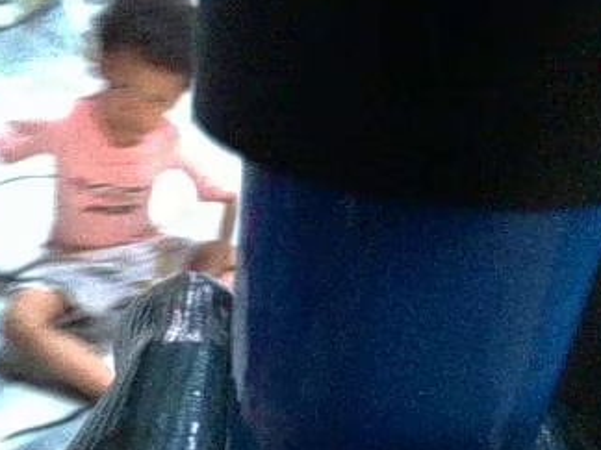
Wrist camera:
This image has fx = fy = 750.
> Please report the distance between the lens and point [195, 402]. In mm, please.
65mm
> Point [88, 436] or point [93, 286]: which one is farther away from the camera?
point [93, 286]
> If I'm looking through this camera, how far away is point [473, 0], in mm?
47mm
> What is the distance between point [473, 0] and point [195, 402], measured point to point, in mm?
39mm
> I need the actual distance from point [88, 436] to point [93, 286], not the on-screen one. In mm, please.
1213mm
